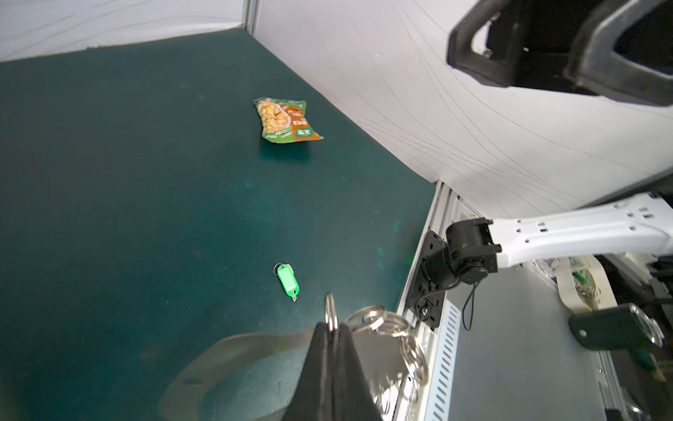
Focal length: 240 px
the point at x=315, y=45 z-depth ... 0.672 metres
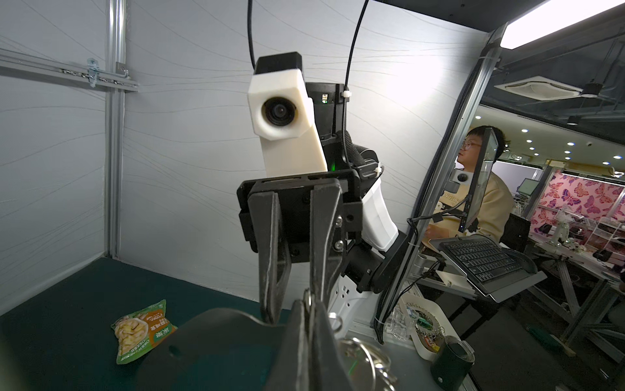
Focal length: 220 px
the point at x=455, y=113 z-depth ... 0.613 metres
